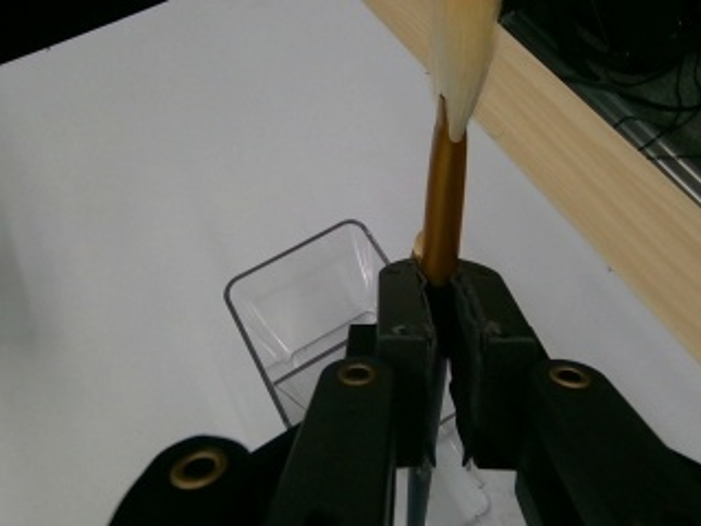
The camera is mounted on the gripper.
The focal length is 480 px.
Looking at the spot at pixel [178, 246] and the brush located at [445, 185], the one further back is the spot at pixel [178, 246].
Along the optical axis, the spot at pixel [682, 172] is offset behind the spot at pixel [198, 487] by 1.147 m.
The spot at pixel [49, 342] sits 0.302 m from the camera.
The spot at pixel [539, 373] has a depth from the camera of 0.068 m.
